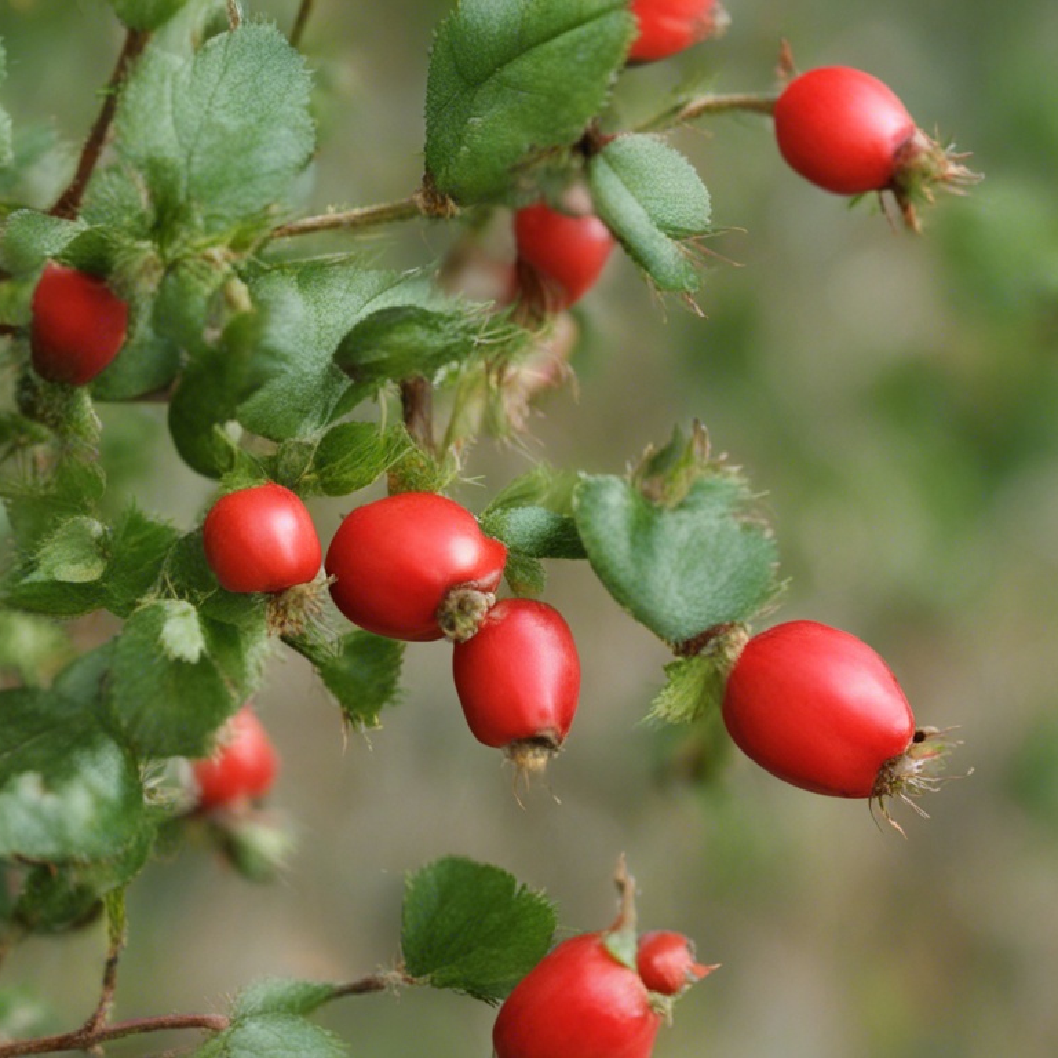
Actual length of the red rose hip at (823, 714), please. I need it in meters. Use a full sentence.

The estimate for the length of the red rose hip at (823, 714) is 0.019m.

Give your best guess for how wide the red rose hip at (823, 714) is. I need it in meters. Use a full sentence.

The width across the red rose hip at (823, 714) works out to 0.014m.

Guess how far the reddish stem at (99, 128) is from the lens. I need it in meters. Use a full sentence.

The picture puts the reddish stem at (99, 128) at a depth of 0.204m.

